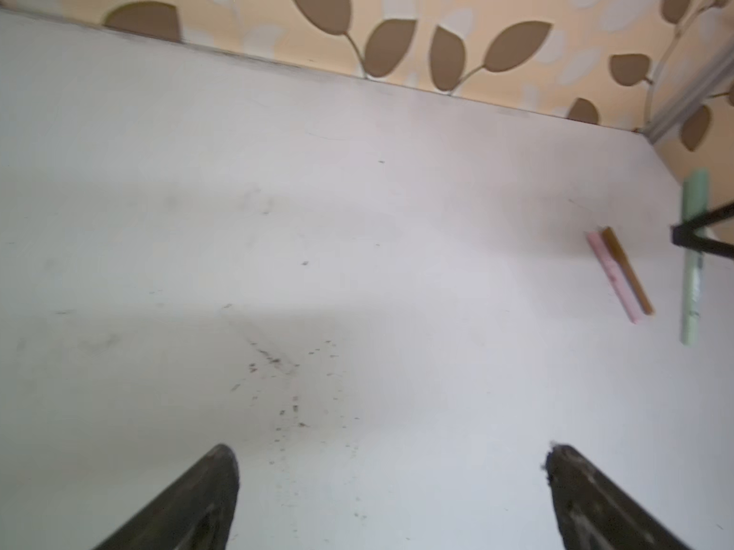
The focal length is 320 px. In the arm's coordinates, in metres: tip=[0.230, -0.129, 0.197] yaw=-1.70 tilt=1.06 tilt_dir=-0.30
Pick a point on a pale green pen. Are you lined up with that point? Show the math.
Pale green pen: at (694, 204)
Going straight down, the gripper lands at: (322, 487)
Offset right in the image: about 0.261 m
Offset up in the image: about 0.182 m
Image right, in the arm's axes = (cos(yaw), sin(yaw)) = (cos(-1.70), sin(-1.70)) = (-0.129, -0.992)
Image up, in the arm's axes = (-sin(yaw), cos(yaw)) = (0.992, -0.129)
Move = offset right * image right + offset up * image up = 0.261 * (-0.129, -0.992) + 0.182 * (0.992, -0.129) = (0.147, -0.282) m
Target = tip + move = (0.230, -0.129) + (0.147, -0.282) = (0.377, -0.411) m
Length of the move = sqrt(0.147^2 + (-0.282)^2) = 0.318 m
Lined up (within 0.02 m)? 0.318 >= 0.02, so no
